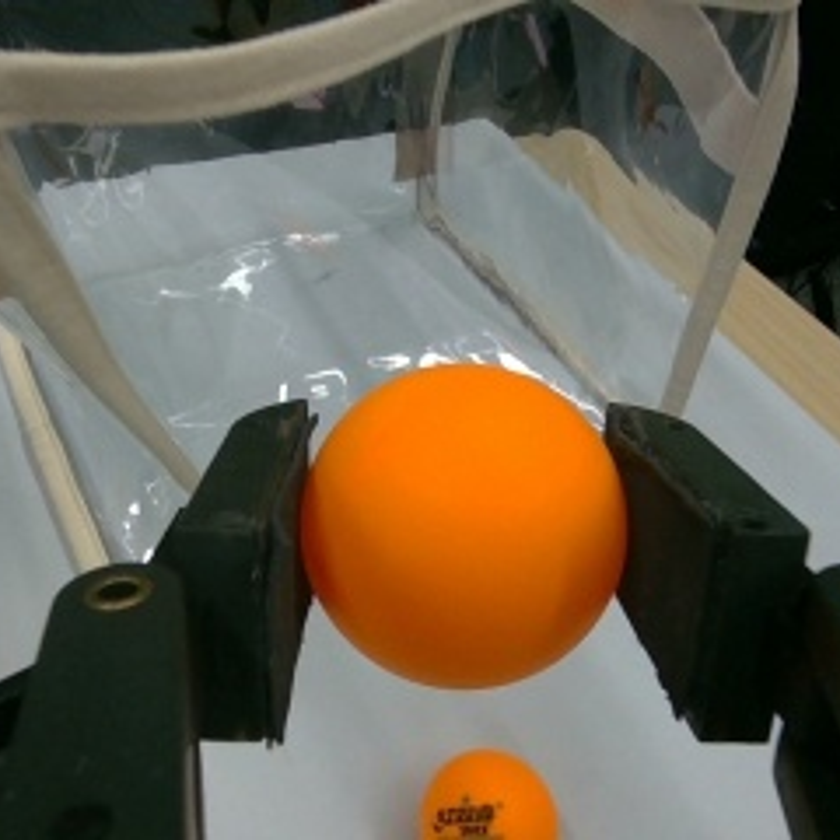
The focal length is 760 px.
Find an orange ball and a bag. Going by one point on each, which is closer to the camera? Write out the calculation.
Orange ball: pixel (484, 799), depth ≈ 20.9 cm
Bag: pixel (288, 201), depth ≈ 43.9 cm
Comparison: 20.9 < 43.9
Closer to the camera: orange ball
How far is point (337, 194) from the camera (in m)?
0.450
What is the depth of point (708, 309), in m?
0.269
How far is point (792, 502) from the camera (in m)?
0.341
